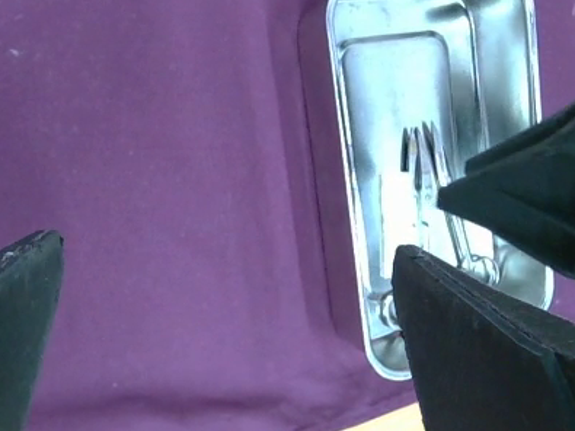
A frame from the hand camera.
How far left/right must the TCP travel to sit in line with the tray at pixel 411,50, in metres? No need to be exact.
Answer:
Maybe 0.12 metres right.
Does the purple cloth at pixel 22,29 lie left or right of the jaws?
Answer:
From what I can see, left.
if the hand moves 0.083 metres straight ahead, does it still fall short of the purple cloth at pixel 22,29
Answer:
Yes.
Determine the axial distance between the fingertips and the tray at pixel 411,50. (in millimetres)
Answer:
Close to 232 millimetres.
